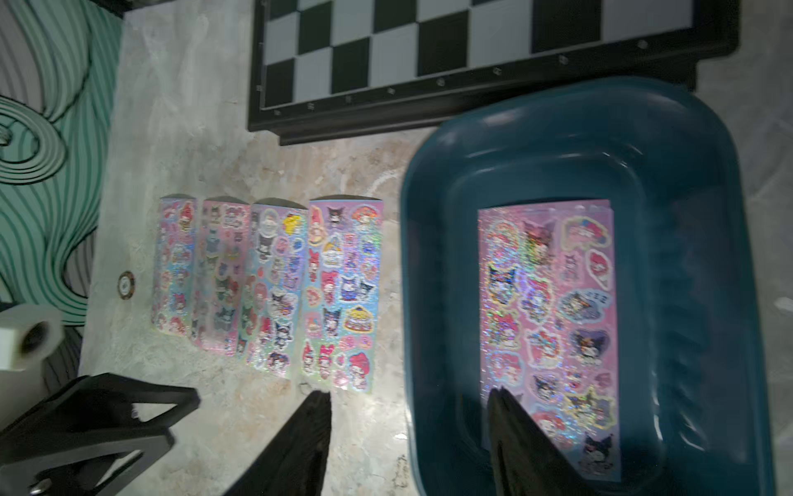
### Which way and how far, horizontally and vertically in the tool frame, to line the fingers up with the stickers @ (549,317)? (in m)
right by 0.106 m; down by 0.048 m

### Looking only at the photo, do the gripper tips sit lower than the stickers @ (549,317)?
yes

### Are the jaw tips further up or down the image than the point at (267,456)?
up

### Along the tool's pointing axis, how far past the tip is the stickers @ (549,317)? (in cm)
9.9 cm

